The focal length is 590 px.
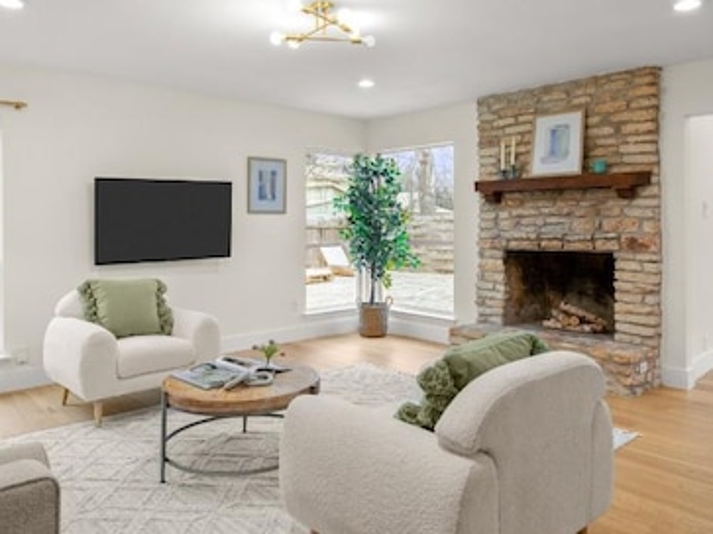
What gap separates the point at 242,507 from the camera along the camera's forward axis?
2.74 m

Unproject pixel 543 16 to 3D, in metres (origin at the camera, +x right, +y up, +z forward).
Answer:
(1.05, 1.42, 3.31)

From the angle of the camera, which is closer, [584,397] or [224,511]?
[584,397]

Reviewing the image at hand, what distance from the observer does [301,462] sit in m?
2.13

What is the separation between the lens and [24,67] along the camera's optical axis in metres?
4.22

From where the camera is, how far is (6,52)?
3.85m

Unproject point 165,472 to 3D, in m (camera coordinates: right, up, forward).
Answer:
(-0.97, -1.03, 3.05)

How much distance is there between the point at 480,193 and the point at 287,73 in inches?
85.4

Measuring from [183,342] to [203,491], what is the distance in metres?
1.31

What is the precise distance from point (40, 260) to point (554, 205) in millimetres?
4192

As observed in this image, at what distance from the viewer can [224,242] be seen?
18.1 ft

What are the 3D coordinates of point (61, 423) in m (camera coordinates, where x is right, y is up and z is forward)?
(-1.85, -0.97, 3.73)

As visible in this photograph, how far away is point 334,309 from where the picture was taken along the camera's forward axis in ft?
22.1

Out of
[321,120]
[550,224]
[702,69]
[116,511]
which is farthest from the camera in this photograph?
[321,120]

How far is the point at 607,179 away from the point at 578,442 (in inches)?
120

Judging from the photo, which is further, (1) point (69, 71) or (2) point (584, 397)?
(1) point (69, 71)

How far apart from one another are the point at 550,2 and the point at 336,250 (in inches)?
160

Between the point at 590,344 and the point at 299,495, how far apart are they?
3.26m

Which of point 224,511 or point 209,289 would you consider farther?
point 209,289

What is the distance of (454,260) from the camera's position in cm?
611

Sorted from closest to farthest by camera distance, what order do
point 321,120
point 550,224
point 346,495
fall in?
1. point 346,495
2. point 550,224
3. point 321,120

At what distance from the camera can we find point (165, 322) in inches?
166

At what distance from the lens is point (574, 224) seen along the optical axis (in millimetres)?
5016
